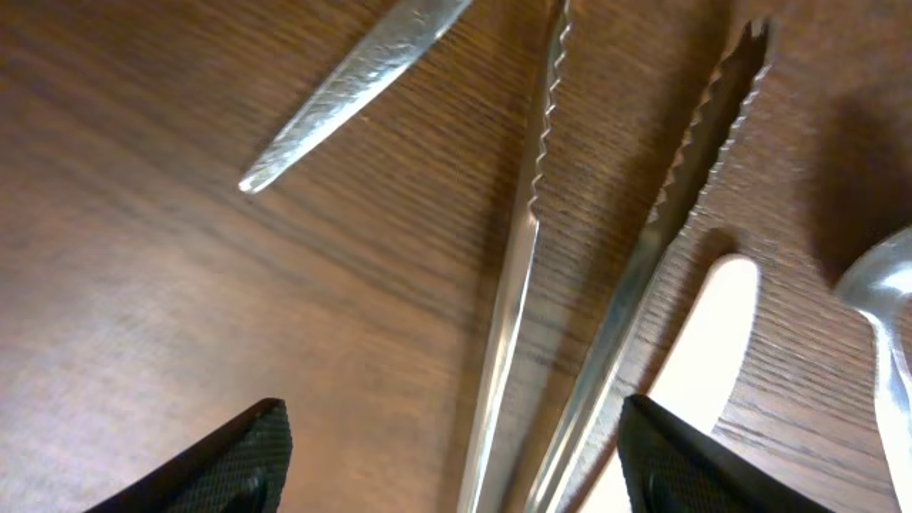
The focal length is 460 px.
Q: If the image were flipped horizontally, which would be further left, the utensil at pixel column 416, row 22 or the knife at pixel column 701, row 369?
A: the knife
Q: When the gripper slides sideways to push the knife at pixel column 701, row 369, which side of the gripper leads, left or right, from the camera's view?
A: right
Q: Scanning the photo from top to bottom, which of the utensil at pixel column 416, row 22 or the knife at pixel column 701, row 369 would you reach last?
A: the knife
